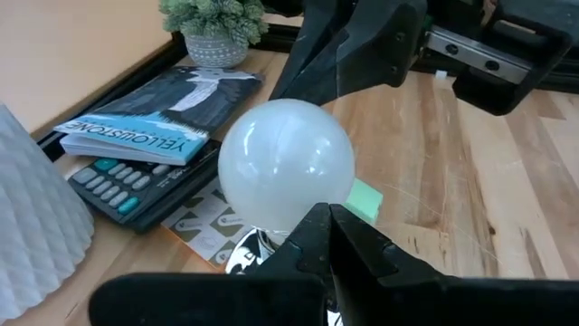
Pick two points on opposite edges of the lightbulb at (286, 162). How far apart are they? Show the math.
Actual size ~ 5.8 cm
Edges: (228, 201), (340, 127)
Size in pixels = sqrt((340 - 228)**2 + (201 - 127)**2) = 134 px
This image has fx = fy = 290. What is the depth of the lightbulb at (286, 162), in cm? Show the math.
Depth = focal length * actual size / size in pixels = 290 * 5.8 / 134 = 12.6 cm
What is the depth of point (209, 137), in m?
0.295
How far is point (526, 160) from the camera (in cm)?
31.8
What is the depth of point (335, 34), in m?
0.155
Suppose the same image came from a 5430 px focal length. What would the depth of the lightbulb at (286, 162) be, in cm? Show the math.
Depth = focal length * actual size / size in pixels = 5430 * 5.8 / 134 = 235.0 cm
